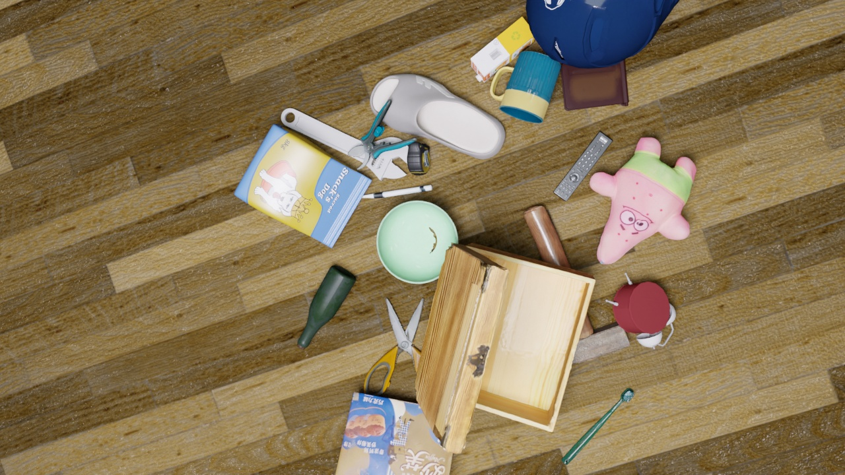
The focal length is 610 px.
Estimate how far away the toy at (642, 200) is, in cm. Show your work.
Endpoints: (691, 160), (600, 263)
Real size: about 24.4 cm
Apparent size = sqrt((691 - 600)^2 + (263 - 160)^2) = 137 px
Depth = focal length * real size / apparent size = 610 * 24.4 / 137 = 108.6 cm
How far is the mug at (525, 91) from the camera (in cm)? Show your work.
Endpoints: (535, 51), (513, 117)
Real size: about 12.5 cm
Apparent size = sqrt((535 - 513)^2 + (117 - 51)^2) = 70 px
Depth = focal length * real size / apparent size = 610 * 12.5 / 70 = 108.9 cm
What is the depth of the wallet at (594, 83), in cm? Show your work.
Endpoints: (562, 86), (627, 86)
Real size: about 11.9 cm
Apparent size = 627 - 562 = 65 px
Depth = focal length * real size / apparent size = 610 * 11.9 / 65 = 111.7 cm
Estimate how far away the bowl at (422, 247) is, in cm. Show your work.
Endpoints: (418, 200), (418, 284)
Real size: about 15.7 cm
Apparent size = 284 - 200 = 84 px
Depth = focal length * real size / apparent size = 610 * 15.7 / 84 = 114.0 cm
